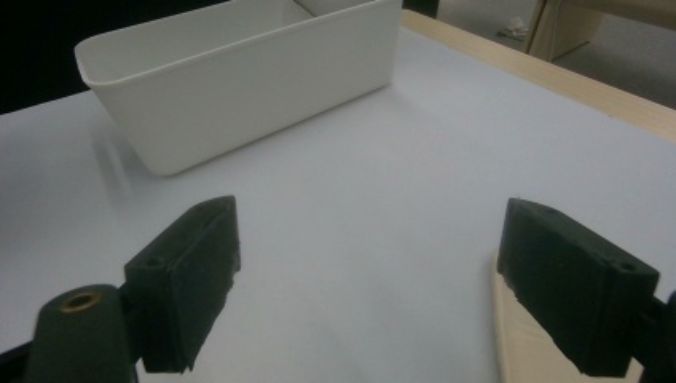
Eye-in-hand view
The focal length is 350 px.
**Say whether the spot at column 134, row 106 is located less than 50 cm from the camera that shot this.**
Yes

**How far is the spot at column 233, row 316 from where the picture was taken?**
Roughly 21 cm

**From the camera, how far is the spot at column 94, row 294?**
Roughly 6 cm

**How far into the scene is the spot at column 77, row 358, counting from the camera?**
Roughly 5 cm

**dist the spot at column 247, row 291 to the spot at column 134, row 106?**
Roughly 15 cm

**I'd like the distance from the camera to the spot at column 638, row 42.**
Roughly 183 cm

